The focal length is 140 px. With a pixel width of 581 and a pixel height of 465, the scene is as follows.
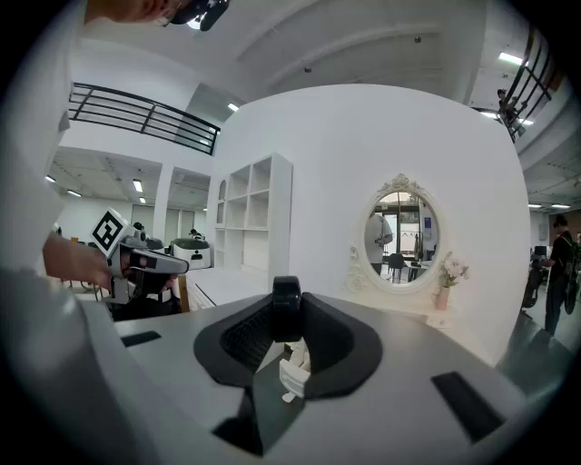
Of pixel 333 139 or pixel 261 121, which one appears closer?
pixel 333 139

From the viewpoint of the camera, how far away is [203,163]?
8.210 feet

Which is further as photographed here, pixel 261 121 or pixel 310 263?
pixel 261 121

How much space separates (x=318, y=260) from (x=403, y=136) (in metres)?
1.10

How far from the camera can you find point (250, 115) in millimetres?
1868

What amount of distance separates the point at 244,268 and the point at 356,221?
1327 mm

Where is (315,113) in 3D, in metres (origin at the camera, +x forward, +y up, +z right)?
(1.115, 1.145, 0.241)

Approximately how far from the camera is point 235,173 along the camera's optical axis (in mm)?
1458

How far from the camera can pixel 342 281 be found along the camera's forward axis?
914 millimetres

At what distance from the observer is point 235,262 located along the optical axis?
156.8cm

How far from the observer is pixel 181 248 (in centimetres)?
161.2

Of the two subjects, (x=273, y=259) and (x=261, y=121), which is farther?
(x=261, y=121)

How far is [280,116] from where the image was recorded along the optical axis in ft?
4.61

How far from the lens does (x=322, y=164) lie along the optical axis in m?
1.05

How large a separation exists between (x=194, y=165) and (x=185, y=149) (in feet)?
1.30

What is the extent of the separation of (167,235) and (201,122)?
12.733 ft

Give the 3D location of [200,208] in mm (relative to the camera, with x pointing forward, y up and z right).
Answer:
(4487, 788, -3318)

